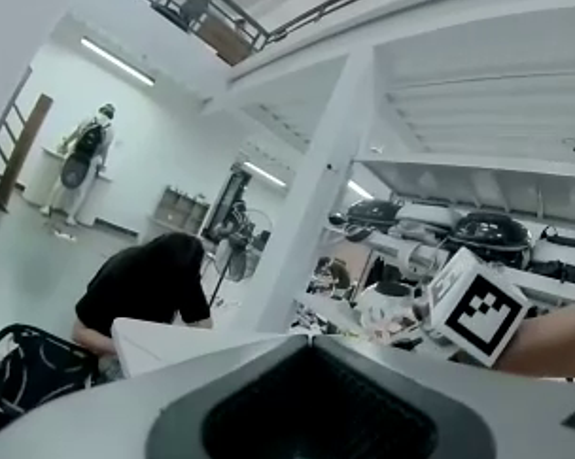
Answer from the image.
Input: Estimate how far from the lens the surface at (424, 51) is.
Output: 145.6 centimetres
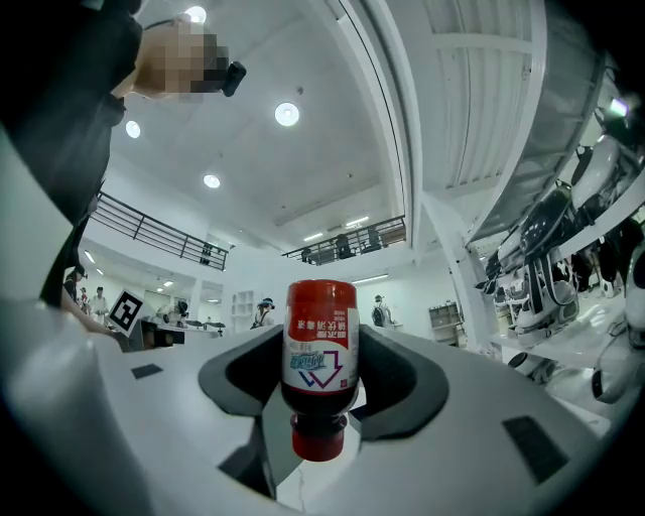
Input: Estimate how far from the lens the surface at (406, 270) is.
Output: 462.2 centimetres
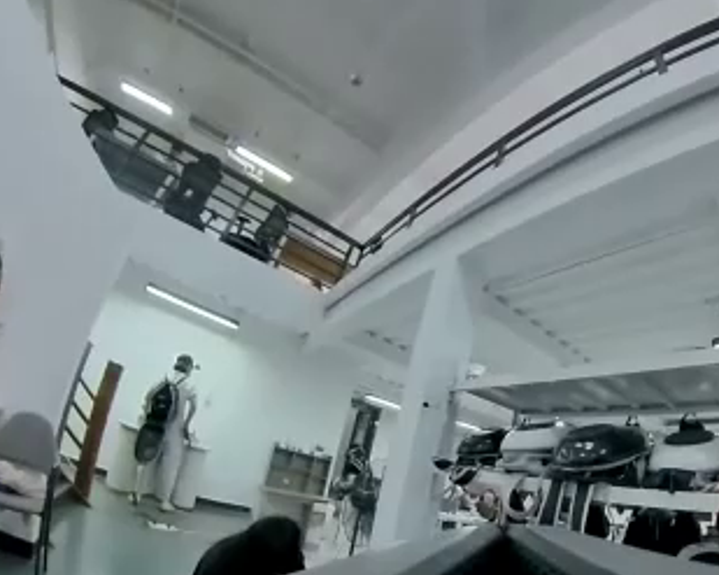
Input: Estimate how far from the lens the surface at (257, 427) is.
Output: 472.3 centimetres
